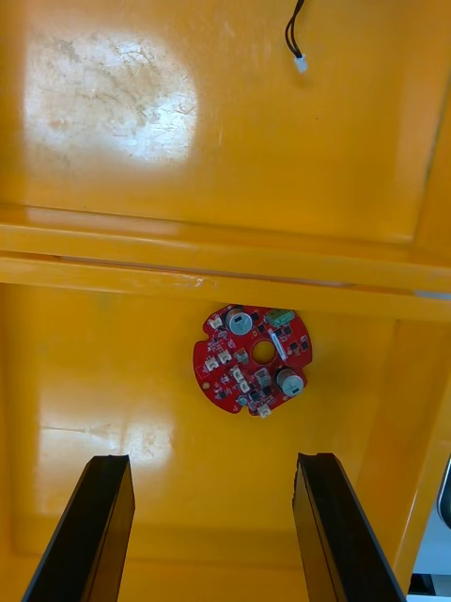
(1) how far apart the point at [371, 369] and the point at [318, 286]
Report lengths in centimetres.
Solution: I'd say 12.6 cm.
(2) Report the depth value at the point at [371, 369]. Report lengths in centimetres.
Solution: It's about 29.3 cm away.
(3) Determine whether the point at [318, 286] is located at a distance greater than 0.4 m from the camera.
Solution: No.
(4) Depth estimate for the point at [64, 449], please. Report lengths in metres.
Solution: The point at [64, 449] sits about 0.305 m away.
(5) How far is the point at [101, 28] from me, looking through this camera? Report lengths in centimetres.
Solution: It's roughly 22.8 cm from the lens.
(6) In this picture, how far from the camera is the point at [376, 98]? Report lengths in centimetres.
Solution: 24.2 cm, roughly.
